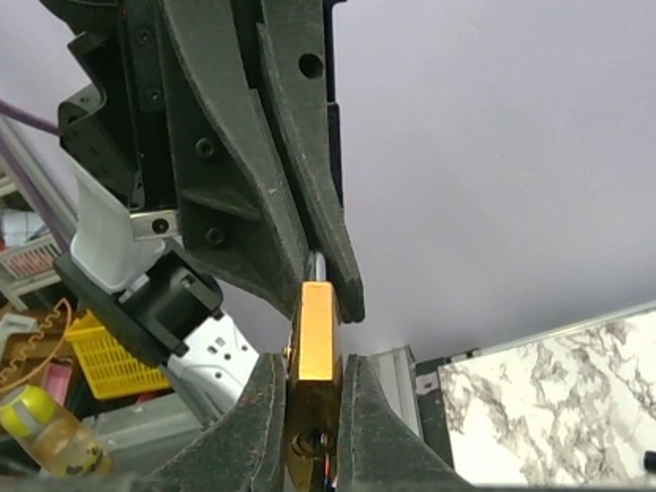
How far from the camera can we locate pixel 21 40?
0.621m

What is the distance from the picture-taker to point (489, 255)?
0.775 m

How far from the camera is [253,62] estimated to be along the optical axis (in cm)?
19.6

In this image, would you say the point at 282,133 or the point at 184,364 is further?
the point at 184,364

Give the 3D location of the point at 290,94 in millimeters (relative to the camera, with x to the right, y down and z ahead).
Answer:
(-11, -45, 189)

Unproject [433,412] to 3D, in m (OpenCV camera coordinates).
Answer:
(0.133, 0.209, 0.766)

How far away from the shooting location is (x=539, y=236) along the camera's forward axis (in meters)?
0.757

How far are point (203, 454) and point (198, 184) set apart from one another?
0.452 feet

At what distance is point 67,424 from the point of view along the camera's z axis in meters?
0.836

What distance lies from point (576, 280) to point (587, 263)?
2.9 centimetres

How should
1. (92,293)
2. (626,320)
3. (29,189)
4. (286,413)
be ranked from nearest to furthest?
(286,413), (92,293), (29,189), (626,320)

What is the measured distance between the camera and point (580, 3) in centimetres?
60.6

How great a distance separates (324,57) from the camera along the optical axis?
0.651 ft

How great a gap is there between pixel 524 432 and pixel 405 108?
0.385 m

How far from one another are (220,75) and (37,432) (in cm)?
75.3

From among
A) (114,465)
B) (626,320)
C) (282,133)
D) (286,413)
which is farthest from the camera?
(114,465)

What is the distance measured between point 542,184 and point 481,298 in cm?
17.6

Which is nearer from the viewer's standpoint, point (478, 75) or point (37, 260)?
point (478, 75)

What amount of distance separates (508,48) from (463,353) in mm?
412

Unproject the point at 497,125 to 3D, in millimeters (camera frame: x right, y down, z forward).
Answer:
(184, -130, 677)

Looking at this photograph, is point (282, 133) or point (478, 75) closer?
point (282, 133)

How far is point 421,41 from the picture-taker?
62.9 cm

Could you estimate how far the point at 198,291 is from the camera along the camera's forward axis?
54.7cm
